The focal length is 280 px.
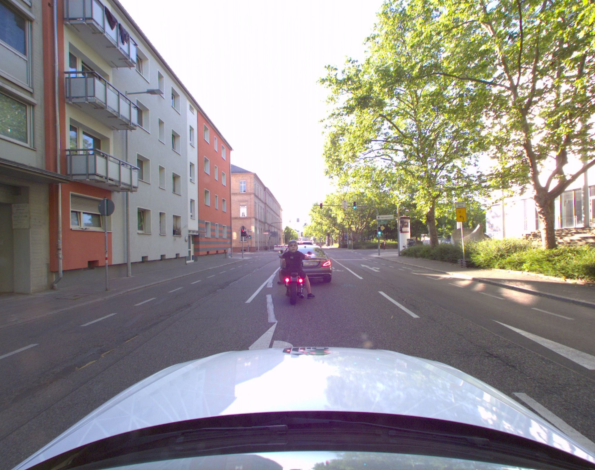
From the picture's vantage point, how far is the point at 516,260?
11.6m

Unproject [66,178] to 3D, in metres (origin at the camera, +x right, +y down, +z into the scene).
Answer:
(-7.42, -1.77, 9.17)

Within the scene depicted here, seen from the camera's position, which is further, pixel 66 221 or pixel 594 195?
pixel 594 195

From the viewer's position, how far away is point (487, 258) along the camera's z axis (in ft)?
43.7

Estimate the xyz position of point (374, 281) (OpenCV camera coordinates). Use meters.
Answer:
(2.97, 1.77, 10.74)

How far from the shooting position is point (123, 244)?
13191 mm

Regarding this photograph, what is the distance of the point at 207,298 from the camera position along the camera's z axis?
810 cm

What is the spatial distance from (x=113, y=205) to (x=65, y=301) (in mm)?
3358

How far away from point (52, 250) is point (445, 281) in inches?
554

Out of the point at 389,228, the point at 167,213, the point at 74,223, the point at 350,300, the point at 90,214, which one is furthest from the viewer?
the point at 389,228

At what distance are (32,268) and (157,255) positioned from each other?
706cm

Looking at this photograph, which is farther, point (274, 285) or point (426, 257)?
point (426, 257)

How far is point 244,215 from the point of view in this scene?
2162 inches

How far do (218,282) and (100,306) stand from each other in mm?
4525

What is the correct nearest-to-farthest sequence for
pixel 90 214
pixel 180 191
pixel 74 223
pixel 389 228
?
1. pixel 74 223
2. pixel 90 214
3. pixel 180 191
4. pixel 389 228

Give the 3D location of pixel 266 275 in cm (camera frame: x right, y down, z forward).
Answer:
(-151, 194, 1359)

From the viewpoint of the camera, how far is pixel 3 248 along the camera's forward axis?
922 cm

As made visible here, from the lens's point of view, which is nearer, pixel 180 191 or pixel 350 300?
pixel 350 300

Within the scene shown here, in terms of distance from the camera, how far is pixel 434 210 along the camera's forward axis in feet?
78.4

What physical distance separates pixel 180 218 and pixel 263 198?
137ft

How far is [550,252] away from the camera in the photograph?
10.4 meters

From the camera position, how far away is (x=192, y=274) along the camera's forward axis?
1507cm

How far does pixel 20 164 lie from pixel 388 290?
36.6 feet
